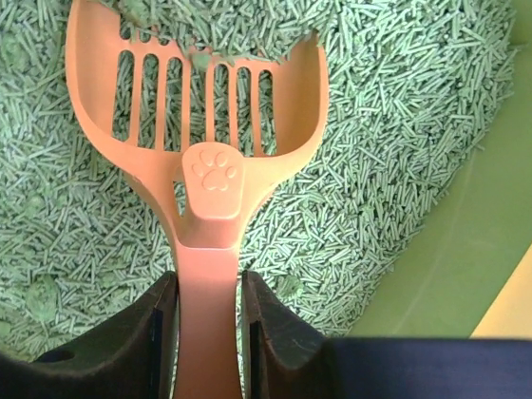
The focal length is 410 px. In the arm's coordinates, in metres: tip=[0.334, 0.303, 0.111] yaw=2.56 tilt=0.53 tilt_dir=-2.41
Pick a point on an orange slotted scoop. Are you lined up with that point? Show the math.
Orange slotted scoop: pixel (232, 180)
Where the gripper would land: (209, 281)
Offset right in the image ≈ 0.006 m
Offset up in the image ≈ 0.040 m
Image right, in the arm's axes = (cos(yaw), sin(yaw)) = (cos(2.56), sin(2.56)) = (-0.836, 0.549)
Image up, in the arm's axes = (-sin(yaw), cos(yaw)) = (-0.549, -0.836)
Move = offset right · image right + offset up · image up = 0.006 · (-0.836, 0.549) + 0.040 · (-0.549, -0.836) = (-0.027, -0.030) m
Target = tip + move = (0.334, 0.303) + (-0.027, -0.030) = (0.307, 0.273) m
Distance to move = √((-0.027)² + (-0.030)²) = 0.040 m
Lined up (within 0.02 m)? 0.040 ≥ 0.02, so no
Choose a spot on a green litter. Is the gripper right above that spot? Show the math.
Green litter: pixel (58, 252)
Where the gripper would land: (209, 281)
Offset right in the image ≈ -0.070 m
Offset up in the image ≈ -0.014 m (as if seen from straight overhead; perspective puts the point's pixel above the landing spot)
Image right, in the arm's axes = (cos(yaw), sin(yaw)) = (cos(2.56), sin(2.56)) = (-0.836, 0.549)
Image up, in the arm's axes = (-sin(yaw), cos(yaw)) = (-0.549, -0.836)
Move = offset right · image right + offset up · image up = -0.070 · (-0.836, 0.549) + (-0.014) · (-0.549, -0.836) = (0.066, -0.027) m
Target = tip + move = (0.334, 0.303) + (0.066, -0.027) = (0.400, 0.276) m
Distance to move = √(0.066² + (-0.027)²) = 0.071 m
Lined up (within 0.02 m)? 0.071 ≥ 0.02, so no
